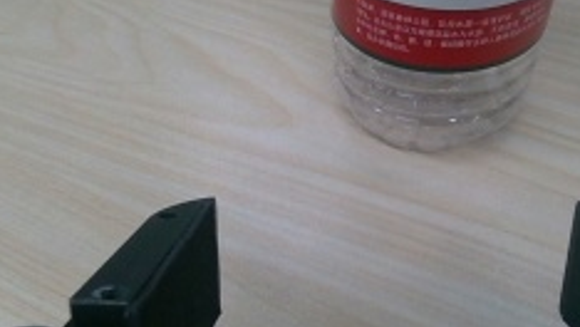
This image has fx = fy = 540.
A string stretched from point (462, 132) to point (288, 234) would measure 2 inches.
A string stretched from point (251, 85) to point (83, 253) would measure 3 inches.
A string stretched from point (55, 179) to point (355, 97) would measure 4 inches.
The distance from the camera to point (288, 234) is 6 inches.
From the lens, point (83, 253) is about 6 inches away.
